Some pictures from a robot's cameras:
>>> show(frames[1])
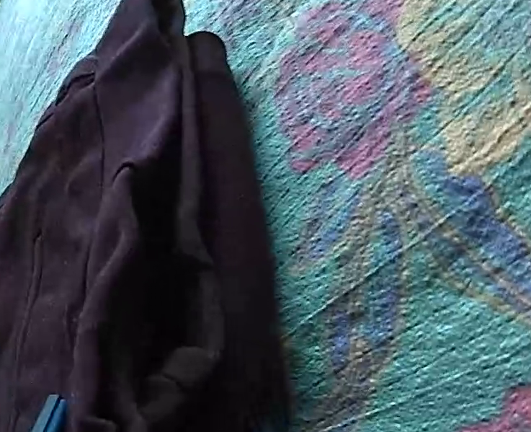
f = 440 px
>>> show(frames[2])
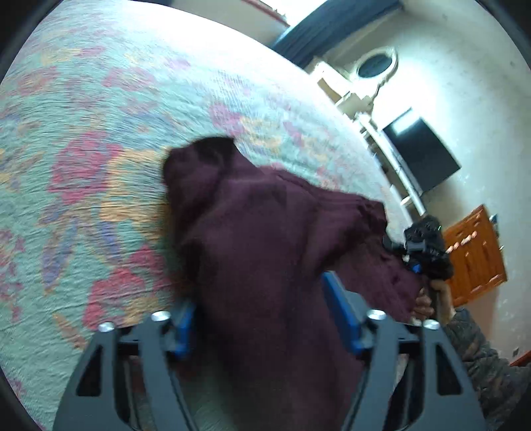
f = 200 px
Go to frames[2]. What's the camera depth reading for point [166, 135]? Around 12.4 centimeters.
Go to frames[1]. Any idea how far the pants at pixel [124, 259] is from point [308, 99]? About 7.2 centimeters.
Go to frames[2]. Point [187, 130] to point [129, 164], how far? Roughly 6.2 centimeters in a straight line.
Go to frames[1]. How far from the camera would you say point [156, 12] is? Looks like 15.8 centimeters.
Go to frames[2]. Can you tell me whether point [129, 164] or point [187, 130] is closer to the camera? Point [129, 164] is nearer the lens.
